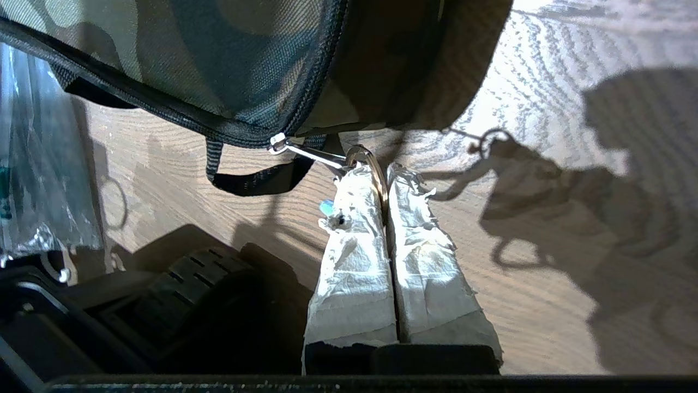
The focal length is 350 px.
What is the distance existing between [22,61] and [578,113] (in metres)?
0.68

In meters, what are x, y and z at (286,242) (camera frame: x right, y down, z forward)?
(-0.075, 0.050, 0.406)

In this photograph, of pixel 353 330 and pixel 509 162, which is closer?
pixel 353 330

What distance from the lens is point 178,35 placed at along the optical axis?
15.0cm

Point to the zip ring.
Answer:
(376,168)

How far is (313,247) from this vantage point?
38.9 centimetres

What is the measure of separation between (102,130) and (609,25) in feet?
2.01

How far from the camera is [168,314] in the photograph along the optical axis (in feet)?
1.07

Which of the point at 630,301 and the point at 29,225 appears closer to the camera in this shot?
the point at 630,301

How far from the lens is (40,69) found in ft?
1.65

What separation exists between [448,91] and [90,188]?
23.58 inches

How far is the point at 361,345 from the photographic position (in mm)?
70

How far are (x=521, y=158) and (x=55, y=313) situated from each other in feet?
1.30

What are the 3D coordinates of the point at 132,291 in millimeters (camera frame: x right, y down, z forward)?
(-231, 97, 369)

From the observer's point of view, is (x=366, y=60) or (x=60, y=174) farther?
(x=60, y=174)

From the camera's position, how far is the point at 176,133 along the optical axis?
44.2 centimetres

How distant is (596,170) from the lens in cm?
24.3

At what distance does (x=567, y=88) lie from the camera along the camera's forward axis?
0.782 feet
